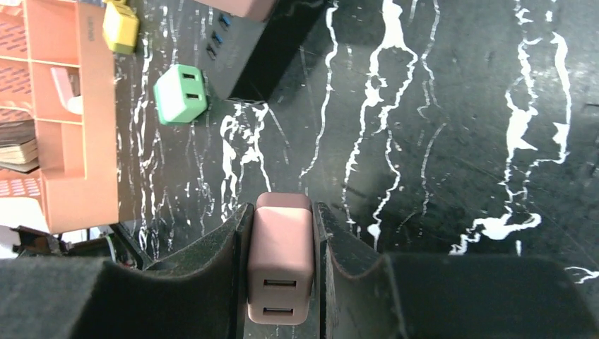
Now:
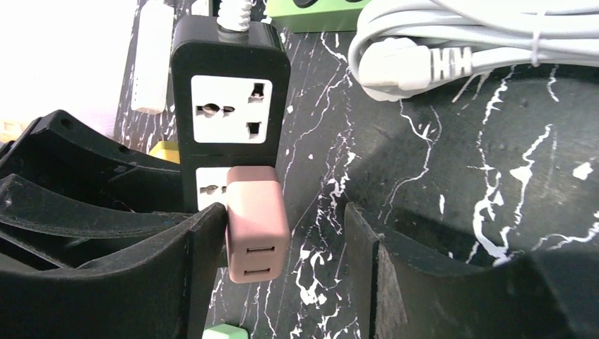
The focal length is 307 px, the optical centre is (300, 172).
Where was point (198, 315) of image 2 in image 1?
on the gripper
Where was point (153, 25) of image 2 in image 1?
out of view
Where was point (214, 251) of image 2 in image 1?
on the gripper
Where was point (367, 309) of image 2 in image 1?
on the gripper
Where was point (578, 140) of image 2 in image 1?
out of view
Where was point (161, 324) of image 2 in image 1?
on the gripper
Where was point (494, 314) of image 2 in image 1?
on the gripper
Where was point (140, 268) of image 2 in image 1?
on the gripper
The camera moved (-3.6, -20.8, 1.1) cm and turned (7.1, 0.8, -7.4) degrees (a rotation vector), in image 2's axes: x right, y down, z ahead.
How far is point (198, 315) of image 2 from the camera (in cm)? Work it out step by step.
Same point in image 1: it moves with the camera, so can't triangulate
Depth by eye ≈ 9.9 cm
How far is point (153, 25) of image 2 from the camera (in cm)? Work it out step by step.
Same point in image 1: out of view, so can't triangulate
Depth by eye ≈ 43.4 cm
